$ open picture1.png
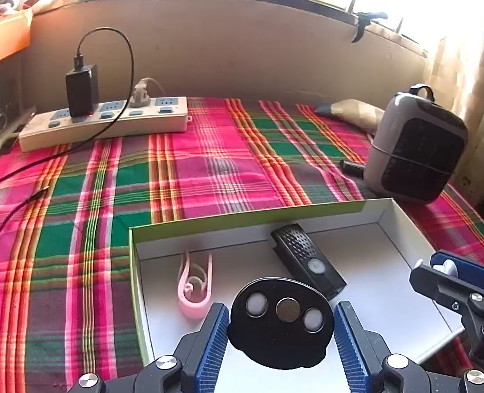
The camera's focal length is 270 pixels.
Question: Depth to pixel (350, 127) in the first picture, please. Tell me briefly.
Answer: Looks like 47.5 cm.

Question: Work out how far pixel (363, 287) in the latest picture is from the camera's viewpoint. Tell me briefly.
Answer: Roughly 19.8 cm from the viewpoint.

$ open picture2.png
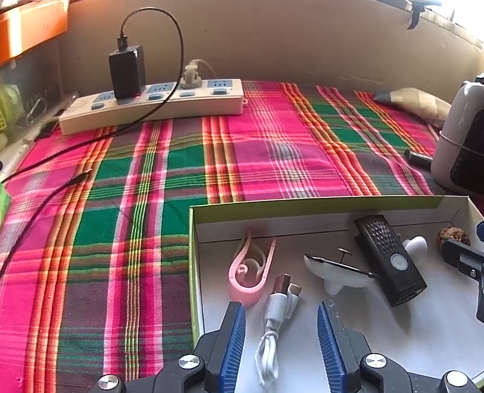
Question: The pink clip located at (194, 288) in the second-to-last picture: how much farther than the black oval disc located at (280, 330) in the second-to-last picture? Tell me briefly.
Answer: The gap is 6.9 cm.

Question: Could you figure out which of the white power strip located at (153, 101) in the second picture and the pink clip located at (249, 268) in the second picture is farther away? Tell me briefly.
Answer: I think the white power strip.

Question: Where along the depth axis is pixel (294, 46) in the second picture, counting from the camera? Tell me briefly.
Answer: Maybe 45.7 cm.

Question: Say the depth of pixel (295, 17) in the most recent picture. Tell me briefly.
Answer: Estimated at 42.1 cm.

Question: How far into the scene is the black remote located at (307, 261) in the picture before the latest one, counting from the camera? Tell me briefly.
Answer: Depth: 18.5 cm.

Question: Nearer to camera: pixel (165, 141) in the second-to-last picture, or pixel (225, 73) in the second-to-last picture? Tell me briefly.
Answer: Pixel (165, 141) in the second-to-last picture, I think.

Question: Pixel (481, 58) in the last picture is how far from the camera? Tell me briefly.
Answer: Close to 41.6 cm.

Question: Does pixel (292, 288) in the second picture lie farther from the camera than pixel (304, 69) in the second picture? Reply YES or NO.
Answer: NO.

